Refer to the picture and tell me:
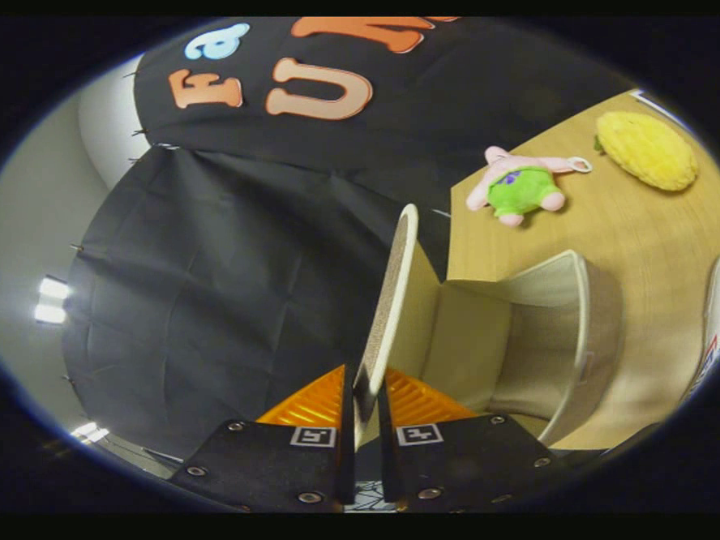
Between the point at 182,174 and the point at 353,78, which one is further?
the point at 182,174

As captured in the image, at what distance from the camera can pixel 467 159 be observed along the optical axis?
2.632 ft

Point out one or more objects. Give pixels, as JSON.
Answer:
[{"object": "yellow corn-shaped plush", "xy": [648, 149]}, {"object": "light wooden tabletop", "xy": [614, 225]}]

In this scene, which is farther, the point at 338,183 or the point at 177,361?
the point at 338,183

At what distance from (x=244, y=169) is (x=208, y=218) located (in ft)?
0.87

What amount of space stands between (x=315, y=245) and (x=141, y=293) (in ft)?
2.30

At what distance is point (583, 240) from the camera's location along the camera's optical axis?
328 millimetres

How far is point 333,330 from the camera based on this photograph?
98.9cm

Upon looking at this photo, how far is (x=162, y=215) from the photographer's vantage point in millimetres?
773

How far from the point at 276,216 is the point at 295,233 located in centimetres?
10.9

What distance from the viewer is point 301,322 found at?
946 millimetres

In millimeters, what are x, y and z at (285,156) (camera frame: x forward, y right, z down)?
(918, -290, -505)

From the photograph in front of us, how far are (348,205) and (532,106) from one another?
0.82 metres

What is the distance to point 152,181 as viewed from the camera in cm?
75.7

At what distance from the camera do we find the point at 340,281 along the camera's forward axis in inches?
40.64

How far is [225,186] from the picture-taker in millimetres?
887

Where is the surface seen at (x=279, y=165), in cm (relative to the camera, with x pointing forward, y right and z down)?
(95.2, -32.1, -47.8)

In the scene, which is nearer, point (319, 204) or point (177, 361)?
point (177, 361)
